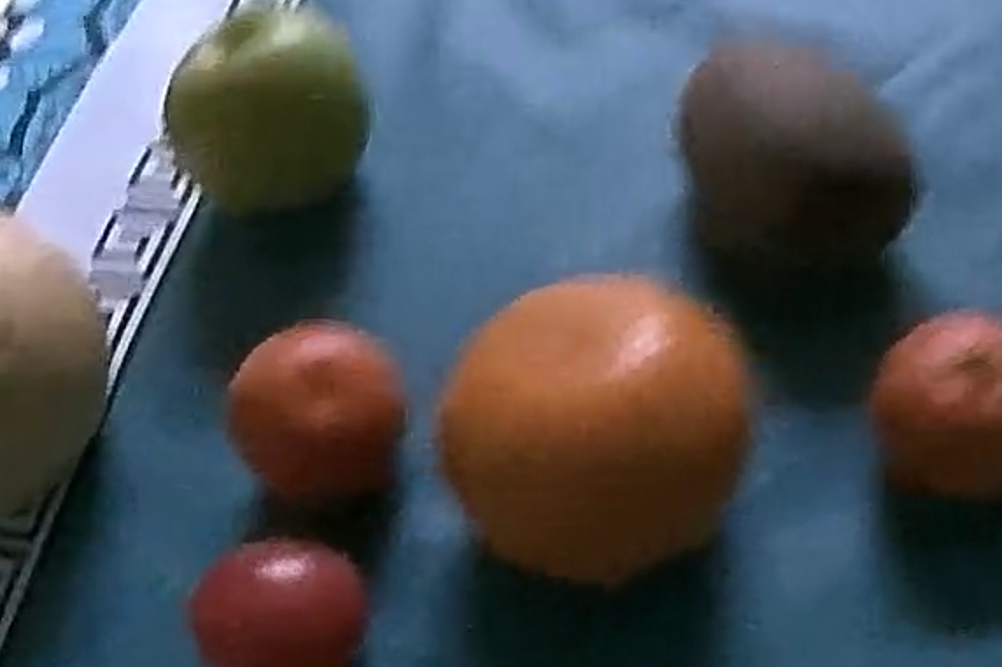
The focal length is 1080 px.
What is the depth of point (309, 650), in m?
0.189
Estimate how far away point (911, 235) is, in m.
0.233
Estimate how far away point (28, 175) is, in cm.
30.1
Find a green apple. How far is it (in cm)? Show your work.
Pixel: (265, 107)
Edges: (169, 136), (361, 82)
Span in pixels = sqrt((361 - 169)**2 + (136 - 82)**2) = 199 px
Actual span ~ 4.8 cm
Distance from the camera = focal length * actual span / span in pixels = 1080 * 4.8 / 199 = 26.1 cm
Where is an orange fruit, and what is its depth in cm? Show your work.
Pixel: (596, 424)
Edges: (545, 574), (644, 278)
Span in pixels = sqrt((644 - 545)**2 + (574 - 278)**2) = 312 px
Actual span ~ 5.5 cm
Distance from the camera = focal length * actual span / span in pixels = 1080 * 5.5 / 312 = 19.0 cm
